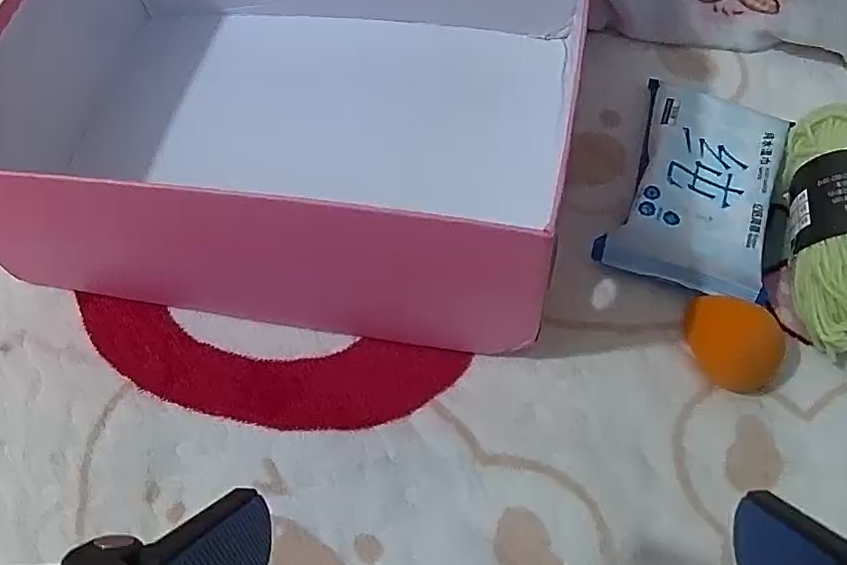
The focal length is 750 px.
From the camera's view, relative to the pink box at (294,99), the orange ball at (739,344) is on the right.
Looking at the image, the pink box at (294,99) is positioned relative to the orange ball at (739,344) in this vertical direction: up.
